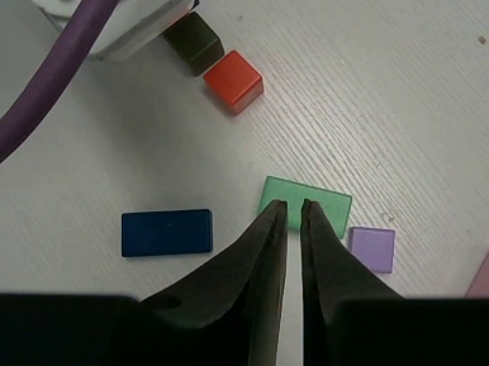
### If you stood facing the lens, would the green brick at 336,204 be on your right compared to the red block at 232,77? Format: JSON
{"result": "no"}

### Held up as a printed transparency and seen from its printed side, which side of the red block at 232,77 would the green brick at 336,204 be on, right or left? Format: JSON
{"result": "right"}

